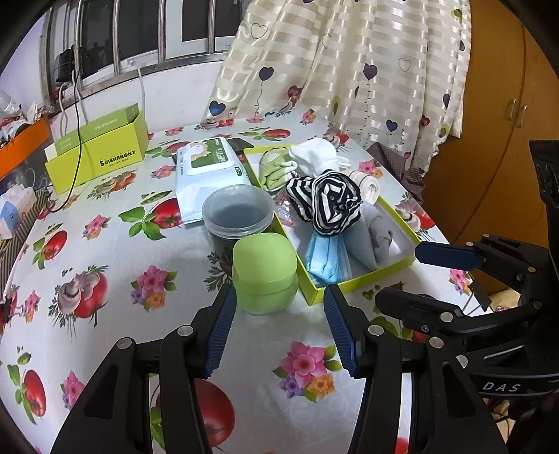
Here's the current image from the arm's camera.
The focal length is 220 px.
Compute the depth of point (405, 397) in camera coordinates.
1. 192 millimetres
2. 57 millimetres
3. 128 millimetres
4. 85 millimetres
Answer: 3
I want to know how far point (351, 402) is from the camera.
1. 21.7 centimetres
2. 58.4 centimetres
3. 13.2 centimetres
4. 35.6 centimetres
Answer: 3
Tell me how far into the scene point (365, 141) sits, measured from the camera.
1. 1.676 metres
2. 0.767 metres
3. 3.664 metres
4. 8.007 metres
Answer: 2
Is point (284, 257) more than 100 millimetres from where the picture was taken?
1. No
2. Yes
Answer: 2
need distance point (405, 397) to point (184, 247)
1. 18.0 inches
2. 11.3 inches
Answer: 2
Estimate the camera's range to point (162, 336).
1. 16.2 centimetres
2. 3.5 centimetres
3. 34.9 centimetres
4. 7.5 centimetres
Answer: 1
